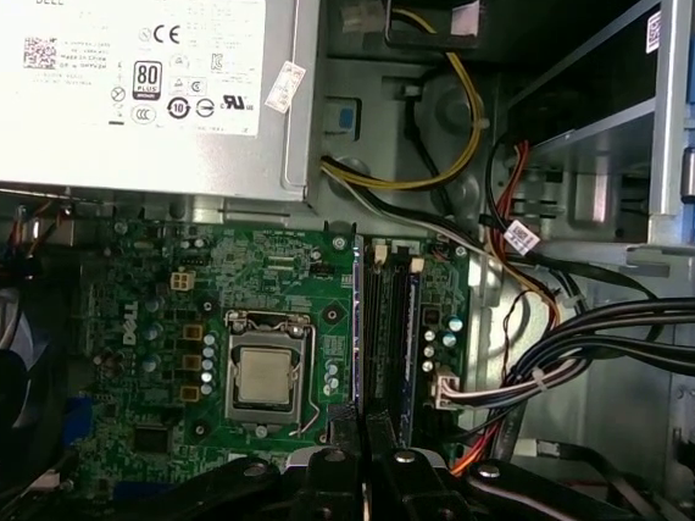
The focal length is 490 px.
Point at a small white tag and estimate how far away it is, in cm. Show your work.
Pixel: (290, 76)
Opposite edges: (274, 109), (297, 64)
Apparent size = √((297 − 274)² + (109 − 64)²) = 51 px
Actual size ≈ 1.5 cm
Depth = focal length × actual size ÷ apparent size = 490 × 1.5 ÷ 51 = 14.4 cm
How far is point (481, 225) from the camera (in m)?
0.29
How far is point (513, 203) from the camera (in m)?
0.29
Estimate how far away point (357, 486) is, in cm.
9.6
